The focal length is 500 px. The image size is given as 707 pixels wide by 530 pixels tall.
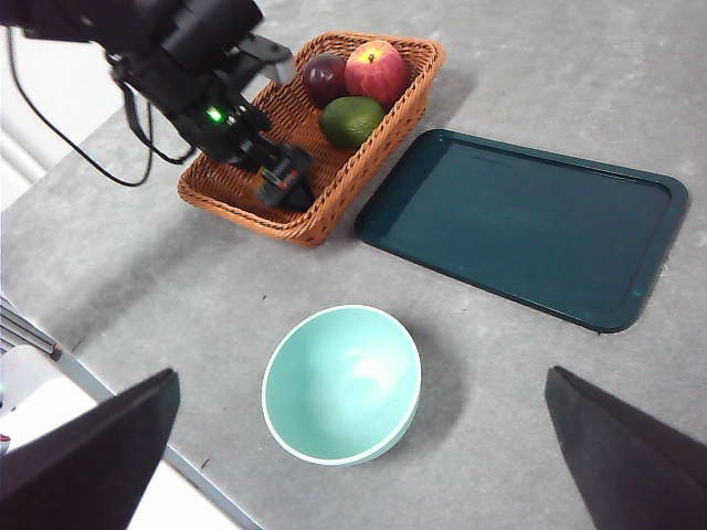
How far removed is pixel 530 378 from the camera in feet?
1.233

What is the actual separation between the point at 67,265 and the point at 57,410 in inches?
7.68

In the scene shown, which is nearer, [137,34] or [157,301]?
[137,34]

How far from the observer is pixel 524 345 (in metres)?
0.391

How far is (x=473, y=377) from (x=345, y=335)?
0.106 metres

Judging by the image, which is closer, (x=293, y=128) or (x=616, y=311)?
(x=616, y=311)

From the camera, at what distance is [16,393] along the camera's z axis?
1.685 ft

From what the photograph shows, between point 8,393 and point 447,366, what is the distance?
45.3 centimetres

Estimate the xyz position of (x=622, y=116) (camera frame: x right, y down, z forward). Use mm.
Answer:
(257, -146, 495)

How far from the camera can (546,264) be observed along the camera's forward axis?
422 millimetres

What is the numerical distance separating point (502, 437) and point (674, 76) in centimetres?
40.9

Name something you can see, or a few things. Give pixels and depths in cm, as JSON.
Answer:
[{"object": "red-yellow apple", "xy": [375, 69], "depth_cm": 53.2}, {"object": "dark purple fruit", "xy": [326, 78], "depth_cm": 56.5}, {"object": "dark teal rectangular tray", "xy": [520, 225], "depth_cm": 45.2}, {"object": "dark grey mottled desk", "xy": [529, 66], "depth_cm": 57.8}]

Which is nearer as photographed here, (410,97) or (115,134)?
(410,97)

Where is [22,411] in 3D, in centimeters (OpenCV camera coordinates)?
(-33.9, 14.8, 49.8)

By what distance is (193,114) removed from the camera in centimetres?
41.4

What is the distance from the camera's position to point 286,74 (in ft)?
1.343

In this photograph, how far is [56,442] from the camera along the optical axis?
3.40 inches

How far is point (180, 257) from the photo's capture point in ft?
1.834
